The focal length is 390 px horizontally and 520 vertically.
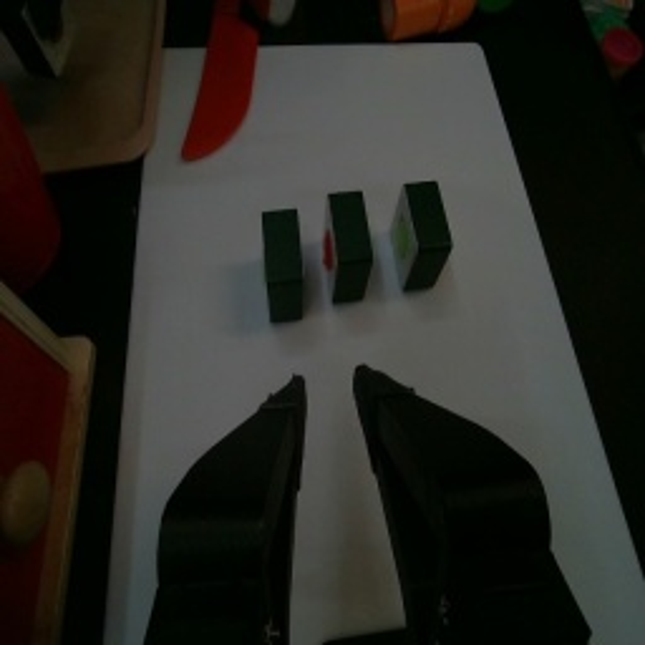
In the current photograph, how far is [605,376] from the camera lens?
22.6cm

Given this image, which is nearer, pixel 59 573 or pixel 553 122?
pixel 59 573

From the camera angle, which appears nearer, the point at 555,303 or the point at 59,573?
the point at 59,573

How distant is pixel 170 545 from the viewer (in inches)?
2.71

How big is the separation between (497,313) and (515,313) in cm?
1.1

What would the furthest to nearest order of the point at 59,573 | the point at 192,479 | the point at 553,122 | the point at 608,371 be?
the point at 553,122 > the point at 608,371 > the point at 59,573 > the point at 192,479

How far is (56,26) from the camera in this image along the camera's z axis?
0.826 feet

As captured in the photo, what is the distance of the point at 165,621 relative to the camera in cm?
6.6

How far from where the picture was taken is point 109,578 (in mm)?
186

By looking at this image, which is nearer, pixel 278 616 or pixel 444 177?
pixel 278 616

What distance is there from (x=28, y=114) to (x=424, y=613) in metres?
0.335

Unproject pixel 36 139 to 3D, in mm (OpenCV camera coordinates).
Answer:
(-198, -95, 264)

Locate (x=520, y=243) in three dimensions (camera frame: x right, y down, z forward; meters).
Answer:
(0.128, -0.040, 0.253)

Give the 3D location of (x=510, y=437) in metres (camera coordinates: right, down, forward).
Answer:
(0.102, 0.047, 0.213)

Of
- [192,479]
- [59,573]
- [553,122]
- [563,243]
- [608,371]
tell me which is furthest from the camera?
[553,122]

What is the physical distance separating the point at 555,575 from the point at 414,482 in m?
0.029

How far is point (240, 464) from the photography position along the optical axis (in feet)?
0.277

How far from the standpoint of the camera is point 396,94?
292 mm

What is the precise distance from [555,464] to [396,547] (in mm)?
147

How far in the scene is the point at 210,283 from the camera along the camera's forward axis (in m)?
0.238

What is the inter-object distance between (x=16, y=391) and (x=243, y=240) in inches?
5.15

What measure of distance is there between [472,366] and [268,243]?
0.128m

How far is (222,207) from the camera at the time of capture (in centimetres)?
25.5
